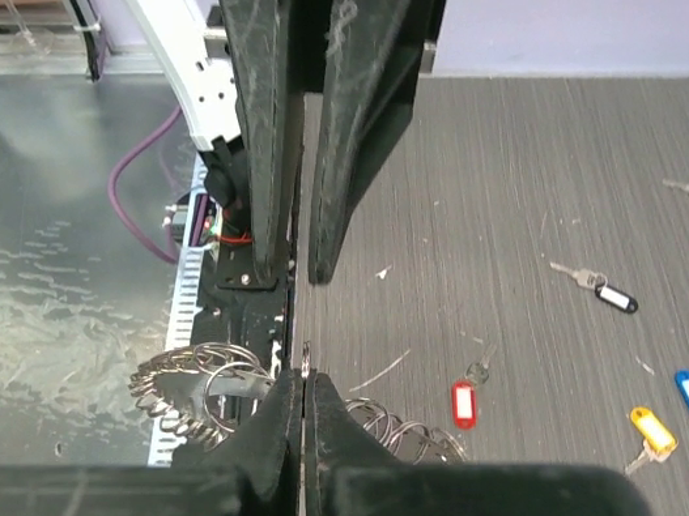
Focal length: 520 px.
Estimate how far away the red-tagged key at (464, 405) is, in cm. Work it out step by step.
Real size ≈ 4.9 cm
Edges: (464, 380), (464, 429)
Size in pixels = 429 − 380 = 49 px
Distance = focal length × real size / size in pixels = 520 × 4.9 / 49 = 52.0 cm
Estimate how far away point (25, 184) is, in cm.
66.0
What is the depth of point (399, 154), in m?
0.663
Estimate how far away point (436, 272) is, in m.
0.589
